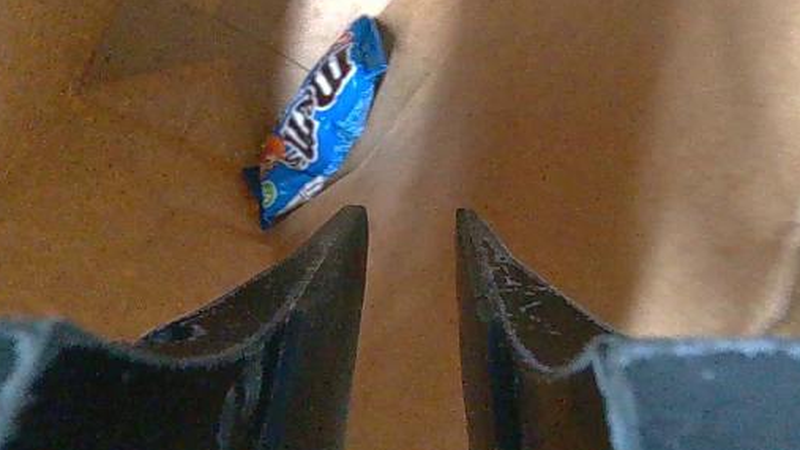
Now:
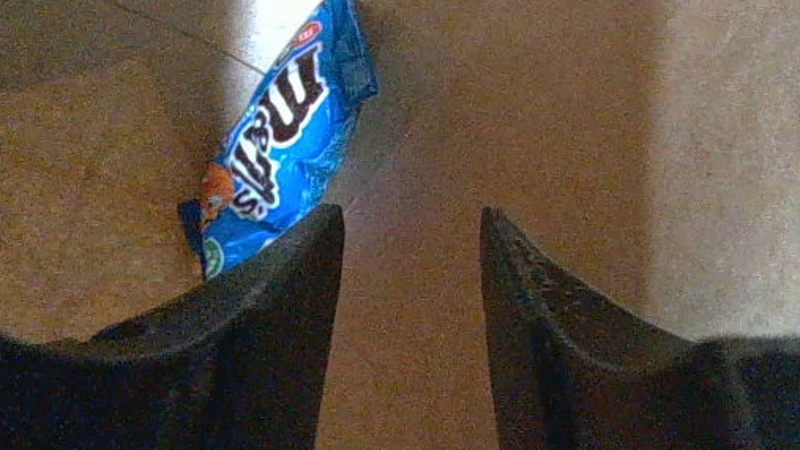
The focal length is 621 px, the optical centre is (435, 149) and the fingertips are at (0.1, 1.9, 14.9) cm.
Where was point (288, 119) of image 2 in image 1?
[327, 91]
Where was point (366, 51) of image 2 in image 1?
[383, 48]
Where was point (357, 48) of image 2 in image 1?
[376, 46]
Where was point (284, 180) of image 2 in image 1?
[323, 136]
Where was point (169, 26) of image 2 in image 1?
[248, 35]
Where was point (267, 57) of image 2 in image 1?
[313, 60]
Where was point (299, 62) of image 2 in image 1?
[336, 55]
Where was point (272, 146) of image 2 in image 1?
[315, 110]
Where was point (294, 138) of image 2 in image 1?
[331, 103]
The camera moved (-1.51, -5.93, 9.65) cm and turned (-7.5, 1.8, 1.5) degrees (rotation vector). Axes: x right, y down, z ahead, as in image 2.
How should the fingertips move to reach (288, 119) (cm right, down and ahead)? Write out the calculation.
Match in image 1: (327, 91)
Lens distortion: small
Without the rotation = (327, 91) rotated by (7.5, -1.8, -1.5) degrees = (302, 10)
Parallax in y = 10 − 119 = -109 px
Pixels from centre = 10 − 149 = -139 px
Depth = (focal length × move down − pixels from centre × move ahead) / parallax = (621 × (-5.93) − (-139) × 9.65) / (-109) = (-3682.53 − (-1341.35)) / (-109) = -2341.18 / (-109) = 21.5 cm
Right of the camera = (x − centre x) × depth / focal length = (288 − 435) × 21.5 / 621 = -5.1 cm
Down from the camera = (y − centre y) × depth / focal length = (119 − 149) × 21.5 / 621 = -1.0 cm
From the fingertips = (right, down, depth) − fingertips = (-5.1, -1.0, 21.5) − (0.1, 1.9, 14.9) = (-5.2, -2.9, 6.6) cm
Between the fingers? no
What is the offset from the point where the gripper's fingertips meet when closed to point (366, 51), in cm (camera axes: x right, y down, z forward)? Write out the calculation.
Match in image 1: (383, 48)
Lens distortion: small
Without the rotation = (383, 48) rotated by (7.5, -1.8, -1.5) degrees = (358, -37)
Parallax in y = -37 − 51 = -88 px
Pixels from centre = -37 − 149 = -186 px
Depth = (focal length × move down − pixels from centre × move ahead) / parallax = (621 × (-5.93) − (-186) × 9.65) / (-88) = (-3682.53 − (-1794.9)) / (-88) = -1887.63 / (-88) = 21.5 cm
Right of the camera = (x − centre x) × depth / focal length = (366 − 435) × 21.5 / 621 = -2.4 cm
Down from the camera = (y − centre y) × depth / focal length = (51 − 149) × 21.5 / 621 = -3.4 cm
From the fingertips = (right, down, depth) − fingertips = (-2.4, -3.4, 21.5) − (0.1, 1.9, 14.9) = (-2.5, -5.3, 6.6) cm
Between the fingers? no
